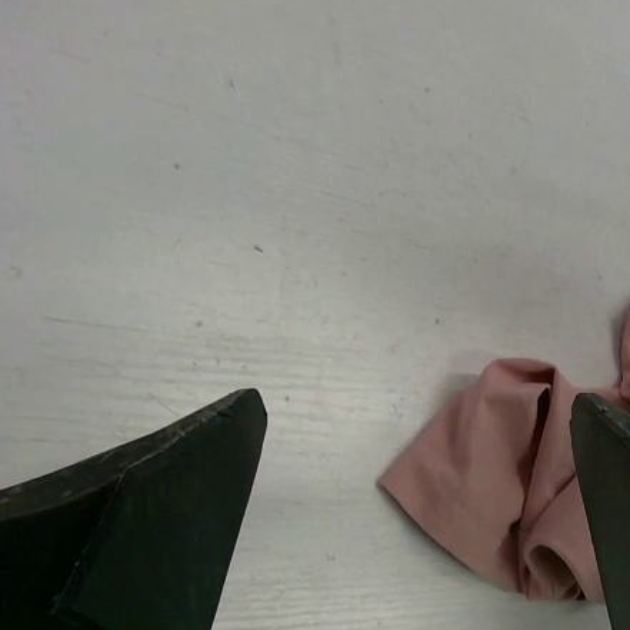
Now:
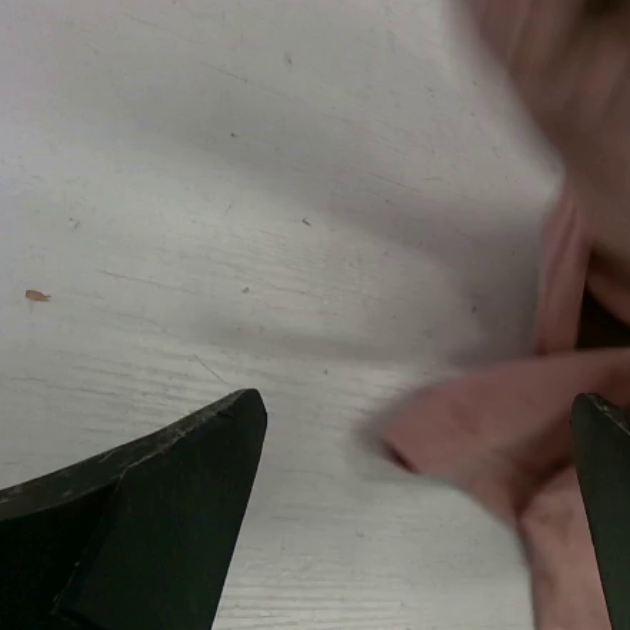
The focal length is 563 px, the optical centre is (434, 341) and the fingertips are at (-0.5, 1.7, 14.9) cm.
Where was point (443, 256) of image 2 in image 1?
[402, 270]
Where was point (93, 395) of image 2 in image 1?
[46, 444]
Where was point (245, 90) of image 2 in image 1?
[185, 118]
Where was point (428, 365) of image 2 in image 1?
[393, 382]
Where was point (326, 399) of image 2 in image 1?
[288, 426]
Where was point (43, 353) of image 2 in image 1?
out of view
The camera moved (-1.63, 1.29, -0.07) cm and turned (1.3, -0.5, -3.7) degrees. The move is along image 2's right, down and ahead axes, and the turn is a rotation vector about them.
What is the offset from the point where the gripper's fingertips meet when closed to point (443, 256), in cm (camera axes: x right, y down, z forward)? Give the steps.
Match in image 1: (402, 270)
Lens distortion: small
Without the rotation = (402, 270) rotated by (-1.3, 0.5, 3.7) degrees = (411, 281)
Shift in x = 411 - 443 = -32 px
Pixels from centre = 411 - 434 = -23 px
Depth = (focal length * move right - pixels from centre * move ahead) / shift = (563 * (-1.63) - (-23) * (-0.07)) / (-32) = (-917.69 - 1.61) / (-32) = -919.3 / (-32) = 28.7 cm
Right of the camera = (x - centre x) * depth / focal length = (443 - 434) * 28.7 / 563 = 0.5 cm
Down from the camera = (y - centre y) * depth / focal length = (256 - 341) * 28.7 / 563 = -4.3 cm
Offset = (right, down, depth) - fingertips = (0.5, -4.3, 28.7) - (-0.5, 1.7, 14.9) = (1.0, -6.0, 13.8) cm
Between the fingers? no
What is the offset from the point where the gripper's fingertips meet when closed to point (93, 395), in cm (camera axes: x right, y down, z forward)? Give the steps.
Match in image 1: (46, 444)
Lens distortion: small
Without the rotation = (46, 444) rotated by (-1.3, 0.5, 3.7) degrees = (45, 431)
Shift in x = 45 - 93 = -48 px
Pixels from centre = 45 - 434 = -389 px
Depth = (focal length * move right - pixels from centre * move ahead) / shift = (563 * (-1.63) - (-389) * (-0.07)) / (-48) = (-917.69 - 27.23) / (-48) = -944.92 / (-48) = 19.7 cm
Right of the camera ≈ -12.1 cm
Down from the camera ≈ 1.9 cm
Offset = (right, down, depth) - fingertips = (-12.1, 1.9, 19.7) - (-0.5, 1.7, 14.9) = (-11.6, 0.2, 4.8) cm
Between the fingers? no
